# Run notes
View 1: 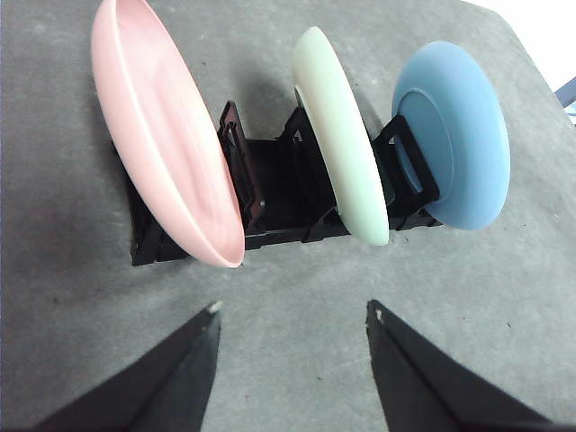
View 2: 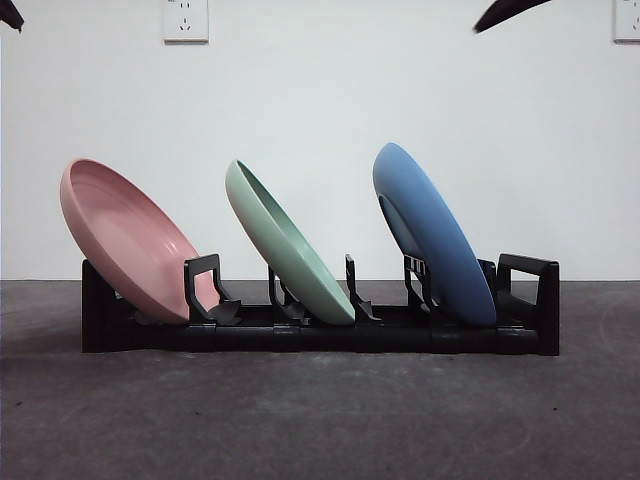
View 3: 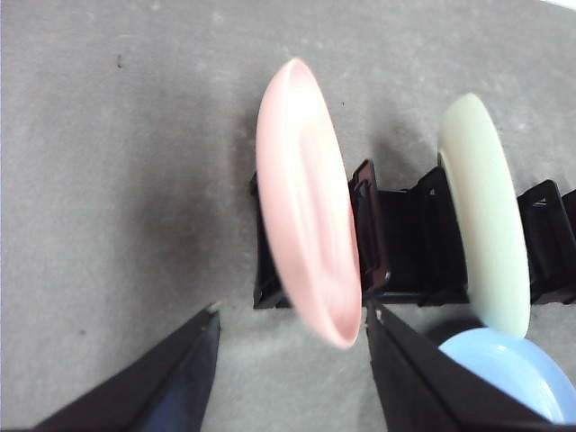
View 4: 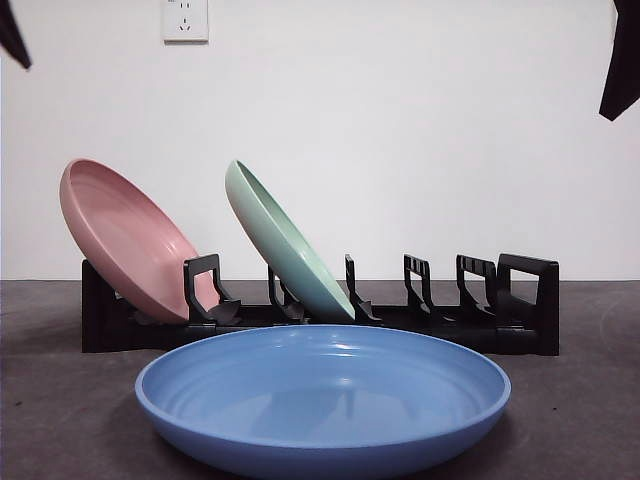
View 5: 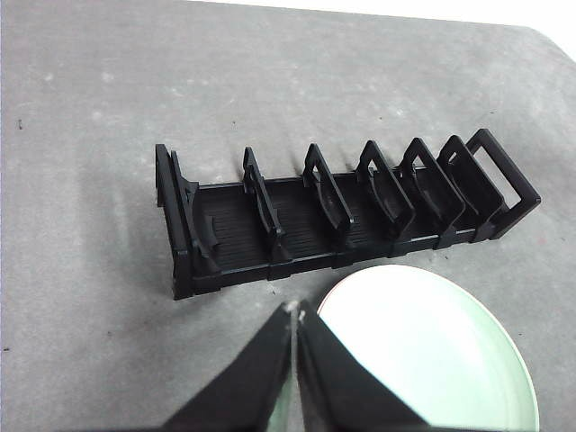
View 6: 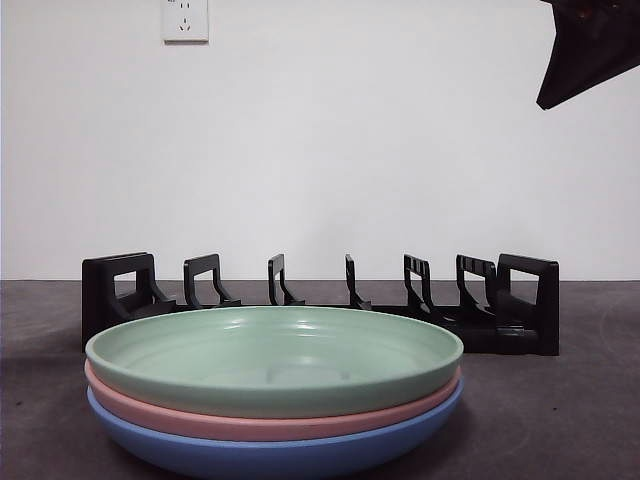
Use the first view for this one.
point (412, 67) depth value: 16.2 inches
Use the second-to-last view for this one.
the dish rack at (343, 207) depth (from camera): 14.9 inches
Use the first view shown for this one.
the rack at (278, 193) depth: 16.3 inches
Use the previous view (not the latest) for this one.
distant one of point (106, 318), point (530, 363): point (530, 363)
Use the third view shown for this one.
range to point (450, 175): 11.8 inches
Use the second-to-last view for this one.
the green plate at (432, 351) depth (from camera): 15.6 inches
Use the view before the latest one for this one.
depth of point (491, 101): 28.3 inches
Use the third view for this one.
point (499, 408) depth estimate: 2.8 inches
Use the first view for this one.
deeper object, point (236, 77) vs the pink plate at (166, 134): point (236, 77)
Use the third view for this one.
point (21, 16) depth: 14.8 inches
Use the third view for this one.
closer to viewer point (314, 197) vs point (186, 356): point (186, 356)
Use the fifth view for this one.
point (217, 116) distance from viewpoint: 20.6 inches
